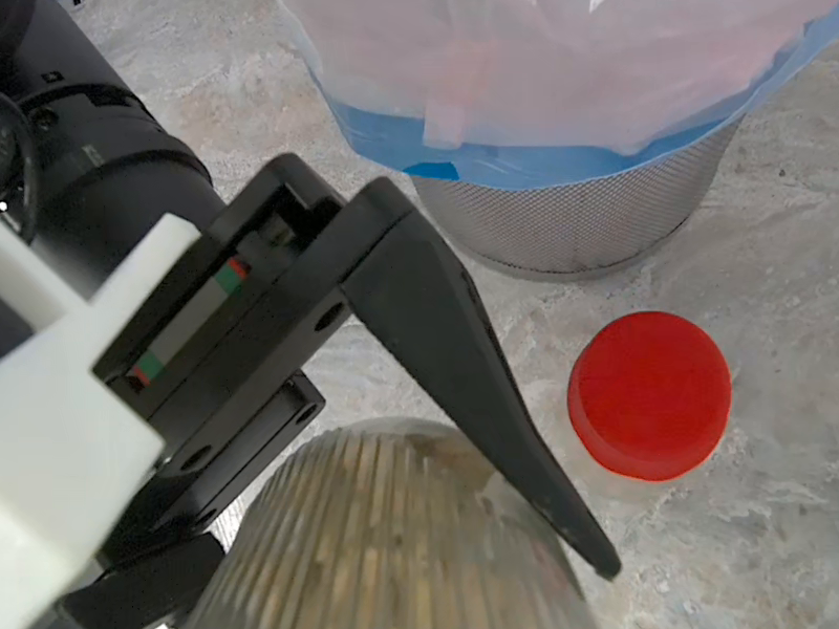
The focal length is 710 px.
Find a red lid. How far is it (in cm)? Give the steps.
Position in the image: (647, 388)
Edges: (570, 375), (728, 414)
Apparent size = √((728 − 570)² + (414 − 375)²) = 163 px
Real size ≈ 7.0 cm
Depth = focal length × real size / apparent size = 710 × 7.0 / 163 = 30.5 cm
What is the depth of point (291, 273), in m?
0.13
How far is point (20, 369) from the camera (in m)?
0.08
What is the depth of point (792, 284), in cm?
44.5
